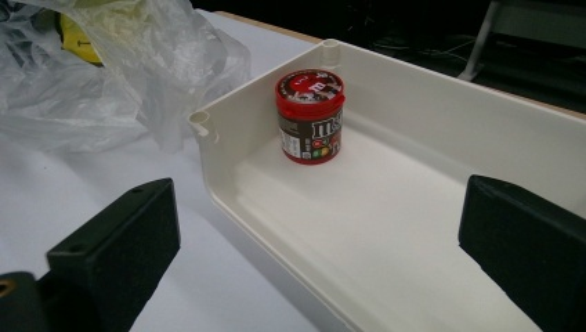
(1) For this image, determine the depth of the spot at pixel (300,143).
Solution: 11.6 in
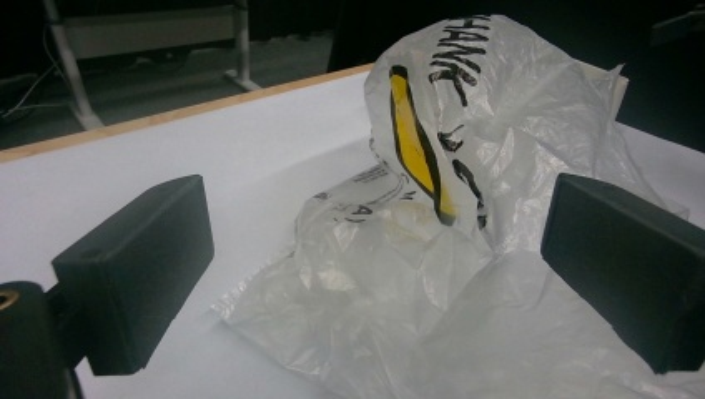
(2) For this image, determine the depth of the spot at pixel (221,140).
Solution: 15.1 in
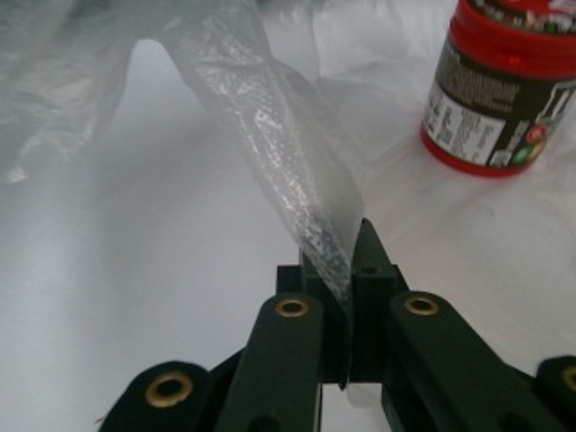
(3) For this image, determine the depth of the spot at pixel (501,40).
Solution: 6.9 in
